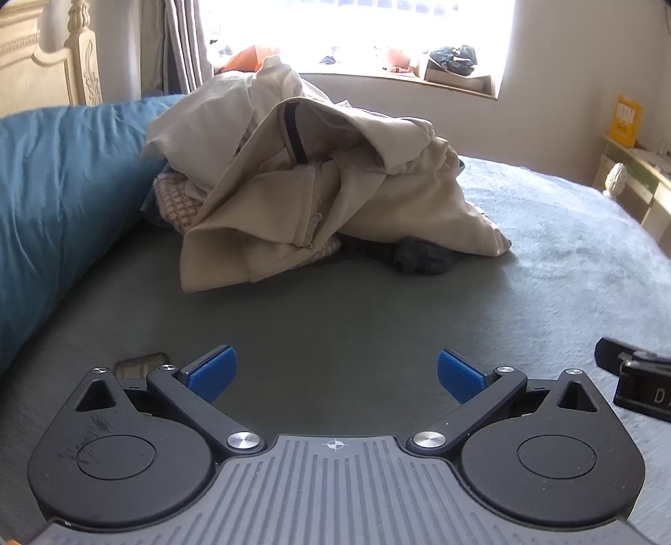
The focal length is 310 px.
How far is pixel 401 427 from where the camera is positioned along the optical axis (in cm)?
25.5

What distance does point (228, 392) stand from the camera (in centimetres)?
26.8

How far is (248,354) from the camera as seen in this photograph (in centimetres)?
30.2

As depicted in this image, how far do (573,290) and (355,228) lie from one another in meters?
0.369

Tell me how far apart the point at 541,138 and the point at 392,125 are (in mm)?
1466

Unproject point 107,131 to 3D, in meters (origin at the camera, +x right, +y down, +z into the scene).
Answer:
(-0.394, -0.249, 0.383)

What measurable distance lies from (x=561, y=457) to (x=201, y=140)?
0.413 metres

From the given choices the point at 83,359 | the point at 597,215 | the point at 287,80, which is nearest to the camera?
the point at 83,359

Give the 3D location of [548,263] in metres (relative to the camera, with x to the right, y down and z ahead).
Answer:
(0.359, -0.025, 0.452)

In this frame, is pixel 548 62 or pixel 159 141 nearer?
pixel 159 141

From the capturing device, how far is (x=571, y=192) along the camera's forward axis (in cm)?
68.2

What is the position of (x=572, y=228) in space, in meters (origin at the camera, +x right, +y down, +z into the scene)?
(0.513, -0.107, 0.542)

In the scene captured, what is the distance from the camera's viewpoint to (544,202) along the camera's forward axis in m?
0.608

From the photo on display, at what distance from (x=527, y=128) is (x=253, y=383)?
1677 mm

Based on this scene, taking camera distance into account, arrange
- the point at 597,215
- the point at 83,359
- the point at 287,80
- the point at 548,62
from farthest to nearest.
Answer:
the point at 548,62
the point at 597,215
the point at 287,80
the point at 83,359

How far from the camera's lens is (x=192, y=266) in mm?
325

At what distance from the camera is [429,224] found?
0.405 m

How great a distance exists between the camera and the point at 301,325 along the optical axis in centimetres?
33.4

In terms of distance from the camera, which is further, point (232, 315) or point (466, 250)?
point (466, 250)

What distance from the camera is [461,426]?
0.216 feet

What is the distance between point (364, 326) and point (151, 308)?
0.829 ft

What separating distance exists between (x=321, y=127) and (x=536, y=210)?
1.690 feet

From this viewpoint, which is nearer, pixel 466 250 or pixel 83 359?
pixel 83 359
